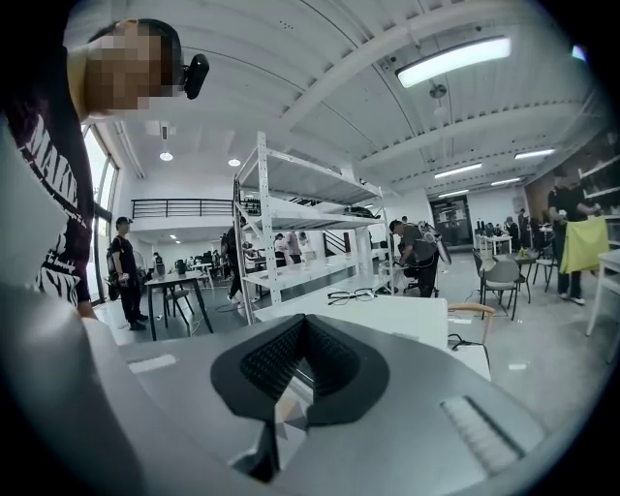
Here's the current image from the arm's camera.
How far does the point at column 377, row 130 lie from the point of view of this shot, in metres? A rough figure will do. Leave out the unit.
1.92
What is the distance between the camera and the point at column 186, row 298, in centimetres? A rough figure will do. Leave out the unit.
194
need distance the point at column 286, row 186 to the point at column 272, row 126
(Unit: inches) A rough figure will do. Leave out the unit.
35
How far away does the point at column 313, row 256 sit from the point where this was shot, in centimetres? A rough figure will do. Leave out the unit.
471
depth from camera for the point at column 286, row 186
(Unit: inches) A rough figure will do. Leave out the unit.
58
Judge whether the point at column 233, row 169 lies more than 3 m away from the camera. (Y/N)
Y
